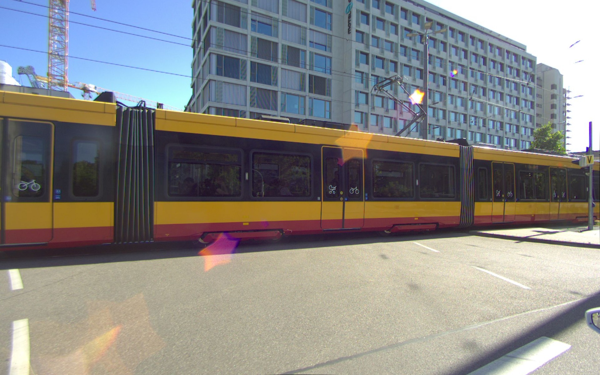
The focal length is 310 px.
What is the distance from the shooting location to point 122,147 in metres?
6.82

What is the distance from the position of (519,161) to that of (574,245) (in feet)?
17.8

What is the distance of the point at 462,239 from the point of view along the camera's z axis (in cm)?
955

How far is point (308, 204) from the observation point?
876cm

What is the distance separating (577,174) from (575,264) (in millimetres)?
10114

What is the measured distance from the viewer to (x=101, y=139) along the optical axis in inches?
267

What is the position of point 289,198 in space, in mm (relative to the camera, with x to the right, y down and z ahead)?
(-357, 236, 8373)

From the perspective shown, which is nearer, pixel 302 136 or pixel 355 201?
pixel 302 136

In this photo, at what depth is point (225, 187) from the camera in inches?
369

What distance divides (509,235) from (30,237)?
13038mm

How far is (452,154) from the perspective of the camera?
11.5m

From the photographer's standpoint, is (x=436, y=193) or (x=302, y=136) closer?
(x=302, y=136)

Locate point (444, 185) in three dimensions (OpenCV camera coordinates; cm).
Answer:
(514, -16, 1115)

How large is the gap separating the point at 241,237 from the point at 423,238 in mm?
5706

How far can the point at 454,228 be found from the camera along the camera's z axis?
40.8ft

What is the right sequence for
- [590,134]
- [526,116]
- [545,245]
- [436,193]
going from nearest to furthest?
[545,245]
[436,193]
[590,134]
[526,116]

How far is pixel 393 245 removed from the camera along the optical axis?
8423 millimetres

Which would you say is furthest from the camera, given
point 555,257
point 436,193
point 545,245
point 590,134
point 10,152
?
point 590,134

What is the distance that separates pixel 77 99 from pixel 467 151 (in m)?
12.4

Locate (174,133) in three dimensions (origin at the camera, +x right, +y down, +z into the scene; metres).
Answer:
(-3.07, -1.30, 7.41)

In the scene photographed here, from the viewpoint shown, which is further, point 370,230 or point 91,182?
point 370,230

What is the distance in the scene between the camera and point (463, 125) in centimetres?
5604

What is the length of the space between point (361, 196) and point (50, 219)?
777cm
